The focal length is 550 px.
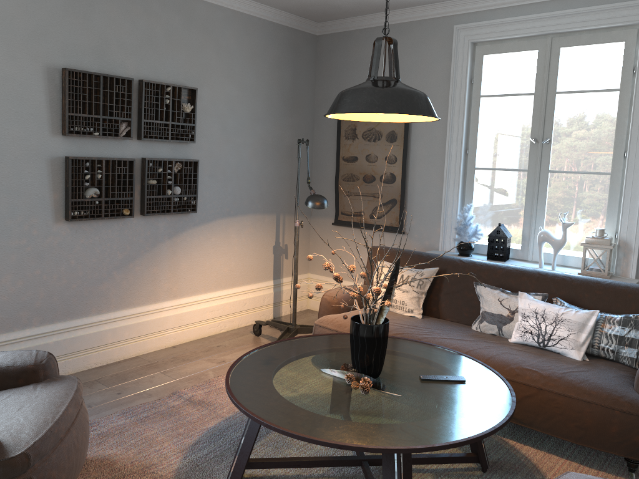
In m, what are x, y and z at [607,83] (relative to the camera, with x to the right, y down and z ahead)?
(1.95, -1.03, 3.74)

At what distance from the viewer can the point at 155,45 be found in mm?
3943

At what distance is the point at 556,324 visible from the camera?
123 inches

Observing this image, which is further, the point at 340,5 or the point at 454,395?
the point at 340,5

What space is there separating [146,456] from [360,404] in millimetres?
1158

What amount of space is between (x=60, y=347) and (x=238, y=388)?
1.83 m

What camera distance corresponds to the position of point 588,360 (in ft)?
9.99

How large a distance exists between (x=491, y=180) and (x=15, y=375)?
343 centimetres

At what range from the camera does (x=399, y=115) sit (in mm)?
2596

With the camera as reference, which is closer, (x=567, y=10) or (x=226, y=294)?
(x=567, y=10)

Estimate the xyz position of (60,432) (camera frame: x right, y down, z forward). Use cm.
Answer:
(-100, 76, 212)

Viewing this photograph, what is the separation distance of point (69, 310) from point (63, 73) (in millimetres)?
1531

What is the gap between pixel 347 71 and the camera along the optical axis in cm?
506

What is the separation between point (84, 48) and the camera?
3559mm

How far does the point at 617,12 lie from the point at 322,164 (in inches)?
106

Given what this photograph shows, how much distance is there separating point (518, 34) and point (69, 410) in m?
3.75

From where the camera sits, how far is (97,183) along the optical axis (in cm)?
371

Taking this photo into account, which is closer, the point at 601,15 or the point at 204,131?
the point at 601,15

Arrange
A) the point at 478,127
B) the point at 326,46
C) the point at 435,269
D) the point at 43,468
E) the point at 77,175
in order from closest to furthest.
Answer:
1. the point at 43,468
2. the point at 77,175
3. the point at 435,269
4. the point at 478,127
5. the point at 326,46

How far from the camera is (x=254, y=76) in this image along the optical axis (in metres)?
4.70

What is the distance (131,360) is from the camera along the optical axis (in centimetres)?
398

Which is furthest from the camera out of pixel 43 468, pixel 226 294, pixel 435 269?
pixel 226 294

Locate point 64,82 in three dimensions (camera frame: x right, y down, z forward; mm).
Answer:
(-1581, -951, 3432)
